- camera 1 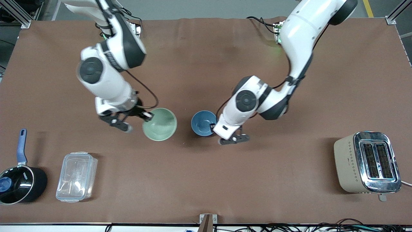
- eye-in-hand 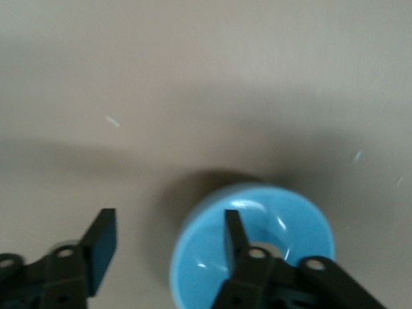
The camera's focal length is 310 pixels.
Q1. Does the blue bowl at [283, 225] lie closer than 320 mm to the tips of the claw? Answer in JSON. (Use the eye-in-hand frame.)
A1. {"result": true}

